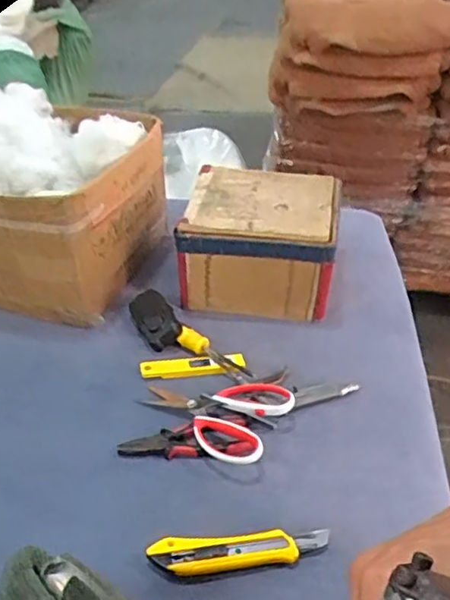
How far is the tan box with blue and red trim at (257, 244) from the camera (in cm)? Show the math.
Edges: (173, 237), (338, 237)
True size parallel to the image plane ≈ 24.5 cm
Size in pixels = 338 − 173 = 165 px
Focal length ≈ 610 px
Depth = focal length × true size / size in pixels = 610 × 24.5 / 165 = 90.6 cm
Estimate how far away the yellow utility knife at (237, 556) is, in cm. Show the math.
Edges: (146, 556), (328, 543)
True size parallel to the image plane ≈ 17.3 cm
Size in pixels = √((328 − 146)² + (556 − 543)²) = 182 px
Depth = focal length × true size / size in pixels = 610 × 17.3 / 182 = 58.0 cm
